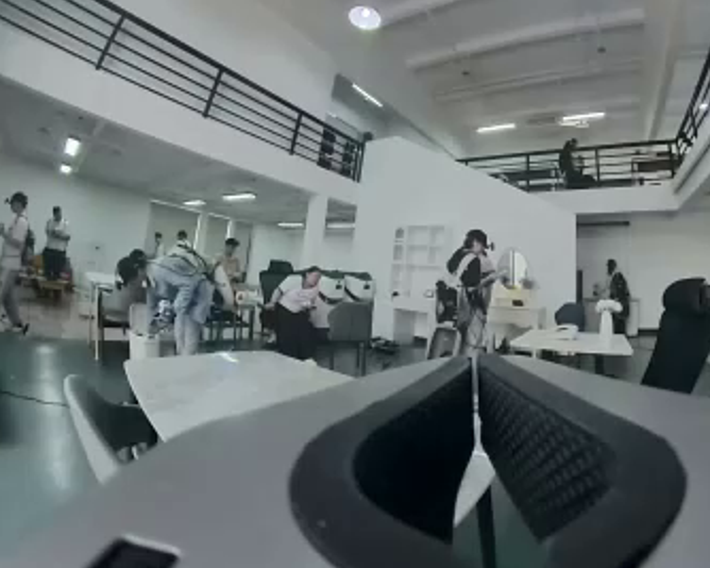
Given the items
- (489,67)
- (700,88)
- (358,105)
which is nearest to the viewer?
(700,88)

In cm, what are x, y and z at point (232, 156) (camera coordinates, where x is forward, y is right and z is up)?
(420.6, -171.9, 160.2)

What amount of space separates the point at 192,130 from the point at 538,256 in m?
4.731

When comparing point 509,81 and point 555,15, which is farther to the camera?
point 509,81

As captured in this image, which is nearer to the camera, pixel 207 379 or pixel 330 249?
pixel 207 379

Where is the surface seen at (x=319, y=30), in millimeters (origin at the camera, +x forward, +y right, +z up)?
(4686, -934, 4309)

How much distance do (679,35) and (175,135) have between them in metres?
7.009

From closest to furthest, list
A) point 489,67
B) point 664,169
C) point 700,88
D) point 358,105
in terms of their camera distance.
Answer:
point 700,88 → point 664,169 → point 489,67 → point 358,105

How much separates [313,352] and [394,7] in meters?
5.789

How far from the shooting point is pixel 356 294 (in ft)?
17.004

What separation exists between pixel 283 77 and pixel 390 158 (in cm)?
224.4

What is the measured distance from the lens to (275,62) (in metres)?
4.451

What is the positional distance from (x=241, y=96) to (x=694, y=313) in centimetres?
540.2

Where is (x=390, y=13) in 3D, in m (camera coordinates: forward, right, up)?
(4.540, 0.300, 4.831)

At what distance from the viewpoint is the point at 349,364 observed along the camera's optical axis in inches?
154.44

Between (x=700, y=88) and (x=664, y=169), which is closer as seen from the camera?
(x=700, y=88)

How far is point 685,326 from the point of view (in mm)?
914

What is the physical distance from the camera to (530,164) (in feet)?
17.051

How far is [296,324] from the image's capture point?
393.1cm

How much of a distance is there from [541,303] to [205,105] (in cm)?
515.8

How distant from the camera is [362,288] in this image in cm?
525.1

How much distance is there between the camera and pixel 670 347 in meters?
1.006

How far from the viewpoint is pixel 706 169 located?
1926mm
